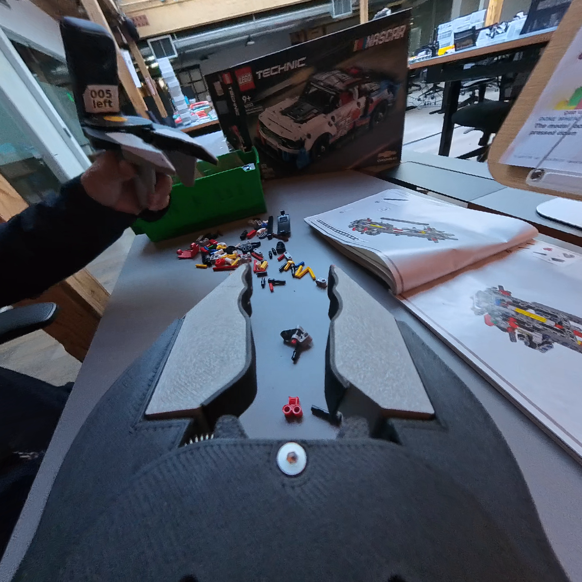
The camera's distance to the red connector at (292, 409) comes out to eight inches.
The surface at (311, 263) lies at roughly fourteen inches from the camera.
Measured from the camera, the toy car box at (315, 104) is twenty-three inches away.
